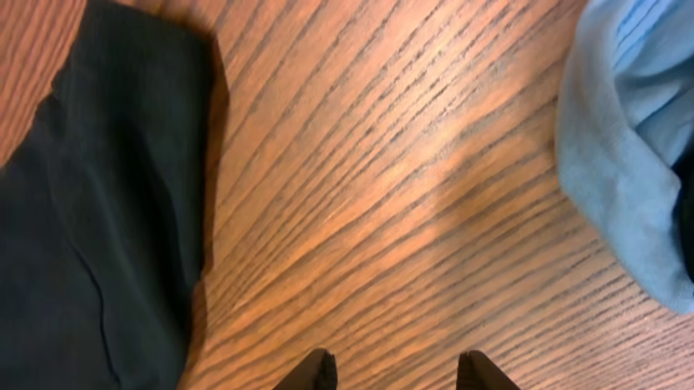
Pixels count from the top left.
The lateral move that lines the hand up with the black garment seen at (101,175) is 0.144 m to the left.
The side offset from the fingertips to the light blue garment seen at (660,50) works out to 0.070 m to the right.
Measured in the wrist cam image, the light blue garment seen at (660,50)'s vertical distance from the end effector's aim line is 0.069 m up.
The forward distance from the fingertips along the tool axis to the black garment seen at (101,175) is 0.115 m.
